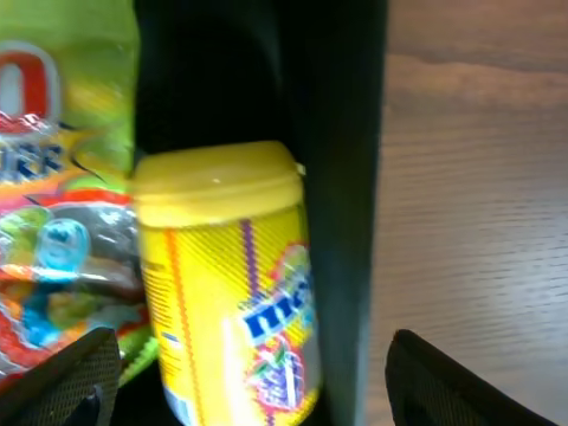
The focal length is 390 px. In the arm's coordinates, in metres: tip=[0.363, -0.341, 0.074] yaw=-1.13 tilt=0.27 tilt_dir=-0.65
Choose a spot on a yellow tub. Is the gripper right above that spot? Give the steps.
Yellow tub: at (225, 297)
Where the gripper would land: (230, 303)
Error right in the picture: about -0.001 m
Error up in the picture: about 0.002 m
Picture right, in the arm's axes = (cos(yaw), sin(yaw)) = (cos(-1.13), sin(-1.13)) = (0.427, -0.904)
Picture up, in the arm's axes = (-sin(yaw), cos(yaw)) = (0.904, 0.427)
Move = error right * picture right + error up * picture up = -0.001 * (0.427, -0.904) + 0.002 * (0.904, 0.427) = (0.001, 0.002) m
New position = tip + move = (0.363, -0.341) + (0.001, 0.002) = (0.364, -0.339) m
Length of the move = sqrt(0.001^2 + 0.002^2) = 0.002 m
Lined up (within 0.02 m)? 0.002 < 0.02, so yes
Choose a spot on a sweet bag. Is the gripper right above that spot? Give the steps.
Sweet bag: at (0, 238)
Where the gripper would land: (230, 303)
Error right in the picture: about -0.072 m
Error up in the picture: about 0.012 m
Picture right, in the arm's axes = (cos(yaw), sin(yaw)) = (cos(-1.13), sin(-1.13)) = (0.427, -0.904)
Picture up, in the arm's axes = (-sin(yaw), cos(yaw)) = (0.904, 0.427)
Move = error right * picture right + error up * picture up = -0.072 * (0.427, -0.904) + 0.012 * (0.904, 0.427) = (-0.020, 0.070) m
New position = tip + move = (0.363, -0.341) + (-0.020, 0.070) = (0.343, -0.271) m
Length of the move = sqrt((-0.020)^2 + 0.070^2) = 0.073 m
Lined up (within 0.02 m)? 0.073 >= 0.02, so no
